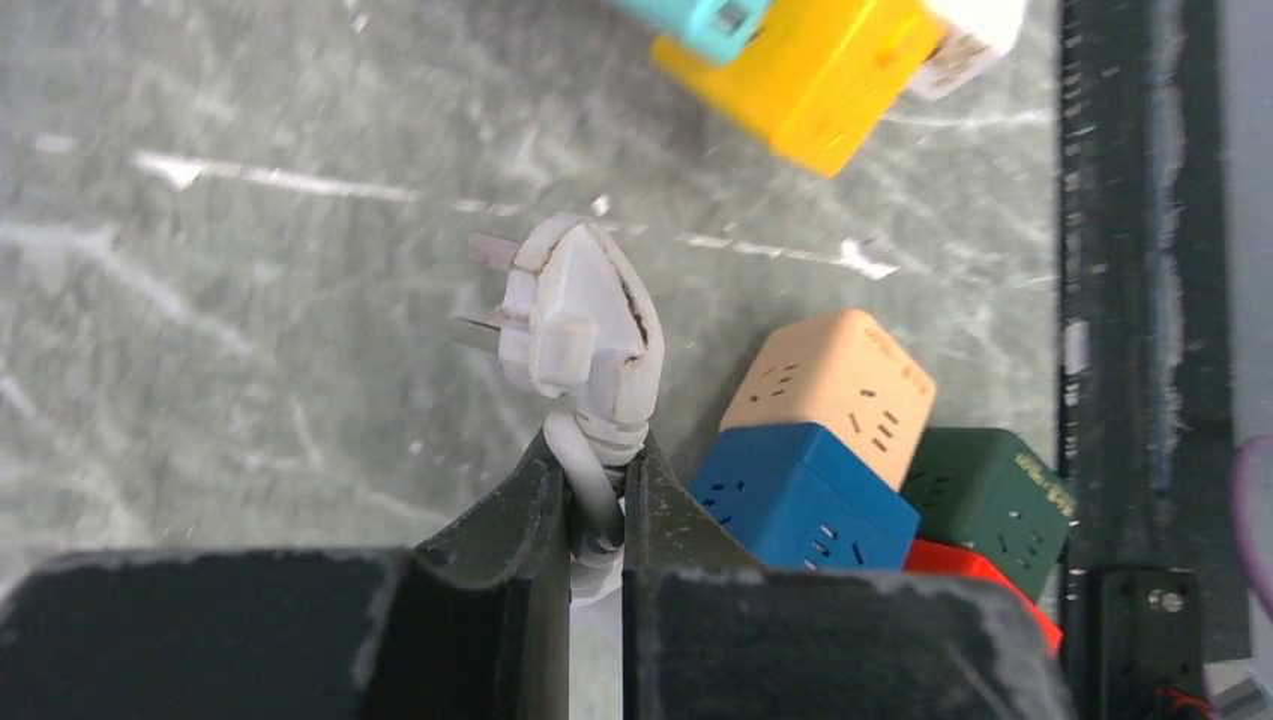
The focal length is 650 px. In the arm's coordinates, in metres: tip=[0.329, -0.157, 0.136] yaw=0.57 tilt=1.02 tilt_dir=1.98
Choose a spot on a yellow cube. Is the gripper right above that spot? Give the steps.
Yellow cube: at (811, 86)
Where the gripper would land: (544, 439)
Gap right in the image ~ 0.062 m
Gap up in the image ~ 0.103 m
Image right, in the arm's axes = (cos(yaw), sin(yaw)) = (cos(0.57), sin(0.57)) = (0.842, 0.540)
Image up, in the arm's axes = (-sin(yaw), cos(yaw)) = (-0.540, 0.842)
Move = gap right * image right + gap up * image up = 0.062 * (0.842, 0.540) + 0.103 * (-0.540, 0.842) = (-0.003, 0.120) m
Goal = tip + move = (0.329, -0.157) + (-0.003, 0.120) = (0.326, -0.037) m
Distance to move = sqrt((-0.003)**2 + 0.120**2) = 0.120 m
Lined up (within 0.02 m)? 0.120 >= 0.02, so no
